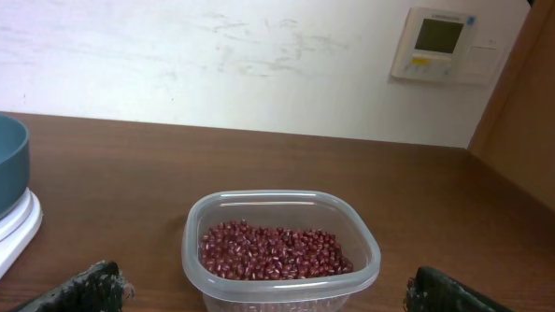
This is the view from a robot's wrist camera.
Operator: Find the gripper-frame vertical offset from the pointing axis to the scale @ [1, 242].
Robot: 10.3 centimetres down.
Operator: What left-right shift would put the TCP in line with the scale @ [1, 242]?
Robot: 24.3 centimetres to the left.
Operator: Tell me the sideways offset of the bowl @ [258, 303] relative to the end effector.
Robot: 0.8 centimetres to the left.
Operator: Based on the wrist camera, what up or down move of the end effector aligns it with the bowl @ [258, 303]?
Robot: 10.3 centimetres down.
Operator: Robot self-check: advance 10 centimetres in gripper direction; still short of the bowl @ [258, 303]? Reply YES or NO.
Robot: NO.
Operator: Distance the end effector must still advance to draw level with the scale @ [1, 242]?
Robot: 14.5 centimetres.
